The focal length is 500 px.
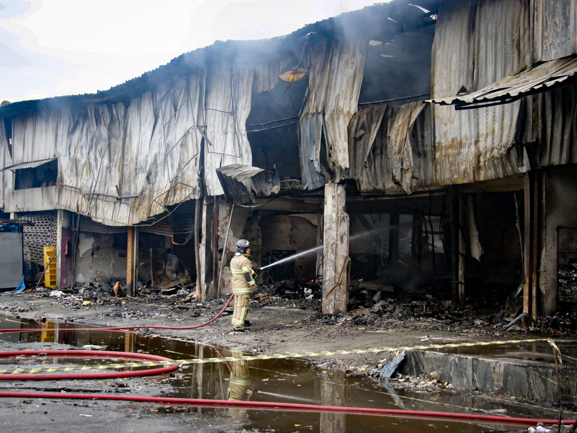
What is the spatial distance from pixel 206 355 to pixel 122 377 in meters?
1.88

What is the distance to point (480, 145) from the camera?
912cm

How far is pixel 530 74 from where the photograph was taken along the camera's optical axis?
25.7 feet

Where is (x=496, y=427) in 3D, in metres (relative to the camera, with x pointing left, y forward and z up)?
(-1.81, 4.38, -1.85)

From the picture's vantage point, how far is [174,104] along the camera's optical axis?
15.6 metres

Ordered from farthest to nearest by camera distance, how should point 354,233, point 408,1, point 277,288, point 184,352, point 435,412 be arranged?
point 354,233
point 277,288
point 408,1
point 184,352
point 435,412

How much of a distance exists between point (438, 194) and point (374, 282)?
3.74m

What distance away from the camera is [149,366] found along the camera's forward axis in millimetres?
6480

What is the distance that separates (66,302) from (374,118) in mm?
10677

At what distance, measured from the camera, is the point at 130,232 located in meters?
17.2

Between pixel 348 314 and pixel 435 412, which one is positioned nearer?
pixel 435 412

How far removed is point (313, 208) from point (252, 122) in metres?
3.23

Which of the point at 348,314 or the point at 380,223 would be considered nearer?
the point at 348,314

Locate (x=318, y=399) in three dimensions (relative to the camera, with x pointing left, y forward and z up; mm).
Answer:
(-311, 5158, -1888)

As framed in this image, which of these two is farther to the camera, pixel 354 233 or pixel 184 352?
pixel 354 233

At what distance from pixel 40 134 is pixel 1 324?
11094 mm

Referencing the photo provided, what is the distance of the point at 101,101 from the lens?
17328mm

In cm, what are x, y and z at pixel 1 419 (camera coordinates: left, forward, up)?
(241, 419, -171)

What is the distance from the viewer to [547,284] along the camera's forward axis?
337 inches

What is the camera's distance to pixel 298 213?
676 inches

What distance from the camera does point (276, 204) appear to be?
14.5 metres

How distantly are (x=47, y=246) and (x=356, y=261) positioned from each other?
38.1 ft

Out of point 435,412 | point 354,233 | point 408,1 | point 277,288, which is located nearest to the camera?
point 435,412
